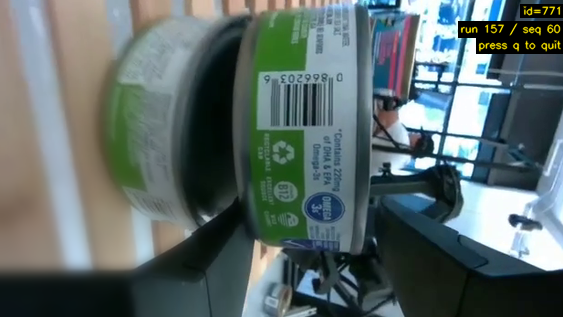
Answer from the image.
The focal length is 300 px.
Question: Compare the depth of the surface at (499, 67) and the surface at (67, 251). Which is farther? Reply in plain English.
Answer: Of the surface at (499, 67) and the surface at (67, 251), the more distant from the viewpoint is the surface at (499, 67).

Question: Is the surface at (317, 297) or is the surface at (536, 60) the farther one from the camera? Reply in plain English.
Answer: Of the surface at (317, 297) and the surface at (536, 60), the more remote from the camera is the surface at (536, 60).

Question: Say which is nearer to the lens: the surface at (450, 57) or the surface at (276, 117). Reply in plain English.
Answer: Depth-wise, of the surface at (450, 57) and the surface at (276, 117), the nearer is the surface at (276, 117).

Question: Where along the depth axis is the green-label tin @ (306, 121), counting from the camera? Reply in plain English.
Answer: From the viewpoint of this photo, the green-label tin @ (306, 121) is 0.08 m away.

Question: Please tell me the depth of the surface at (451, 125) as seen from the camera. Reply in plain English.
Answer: From the lens, the surface at (451, 125) is about 3.67 m away.

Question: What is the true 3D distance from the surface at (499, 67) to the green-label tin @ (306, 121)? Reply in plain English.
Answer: The surface at (499, 67) and the green-label tin @ (306, 121) sit about 4.46 m from each other.

